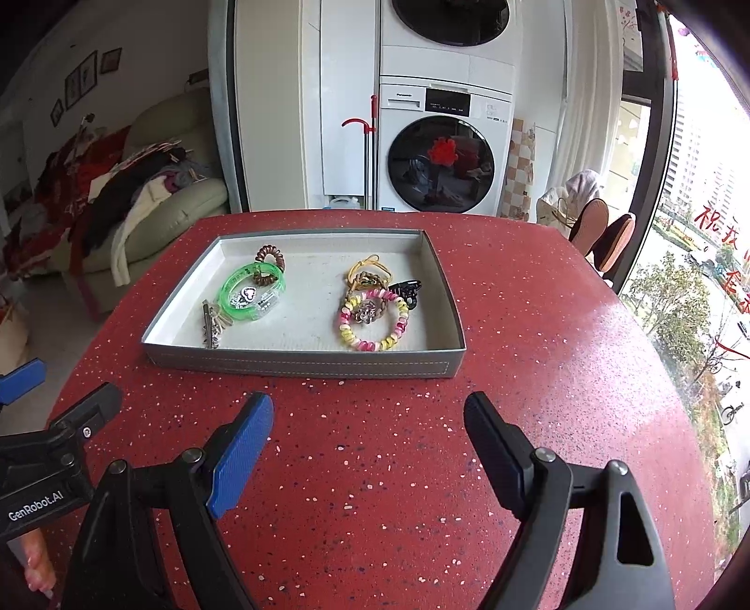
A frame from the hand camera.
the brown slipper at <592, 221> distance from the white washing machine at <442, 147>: 717 mm.
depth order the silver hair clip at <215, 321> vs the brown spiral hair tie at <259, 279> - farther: The brown spiral hair tie.
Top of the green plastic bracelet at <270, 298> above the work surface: 31 mm.
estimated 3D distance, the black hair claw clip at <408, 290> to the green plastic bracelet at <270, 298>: 140 mm.
